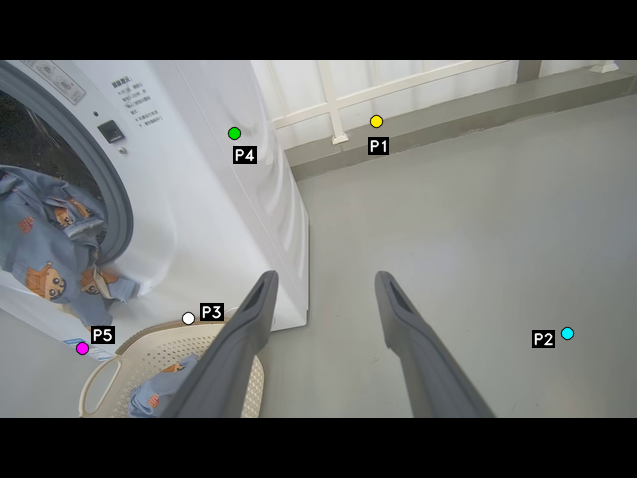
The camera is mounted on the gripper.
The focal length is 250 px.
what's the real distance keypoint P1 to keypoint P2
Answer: Estimated: 1047 mm.
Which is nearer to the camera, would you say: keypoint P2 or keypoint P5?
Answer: Keypoint P2 is closer to the camera.
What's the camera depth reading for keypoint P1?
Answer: 1146 mm, roughly.
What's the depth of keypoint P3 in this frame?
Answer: It's about 479 mm away.
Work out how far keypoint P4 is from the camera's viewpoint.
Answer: Roughly 362 mm from the viewpoint.
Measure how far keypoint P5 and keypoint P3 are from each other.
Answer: I get 322 mm.
